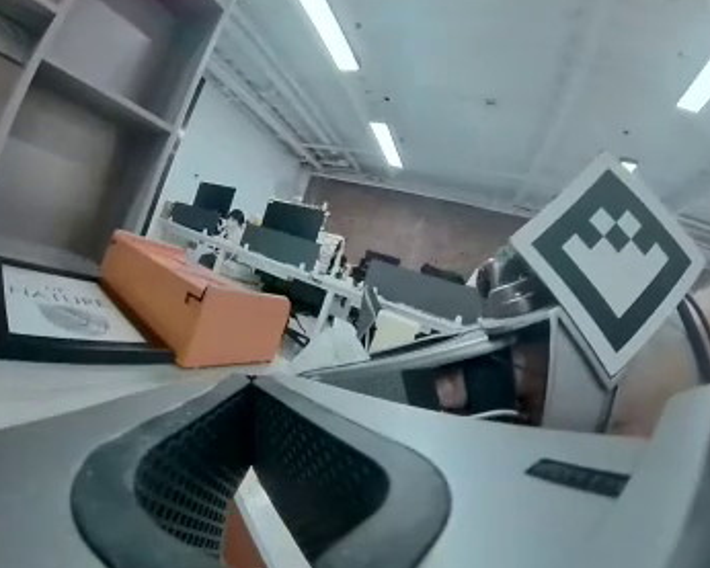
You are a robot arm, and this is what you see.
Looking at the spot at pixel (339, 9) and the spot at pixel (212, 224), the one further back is the spot at pixel (212, 224).
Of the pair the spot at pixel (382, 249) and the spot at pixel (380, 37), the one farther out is the spot at pixel (382, 249).
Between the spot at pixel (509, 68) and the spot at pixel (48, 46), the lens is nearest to the spot at pixel (48, 46).
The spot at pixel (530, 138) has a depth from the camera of 3.31 m.
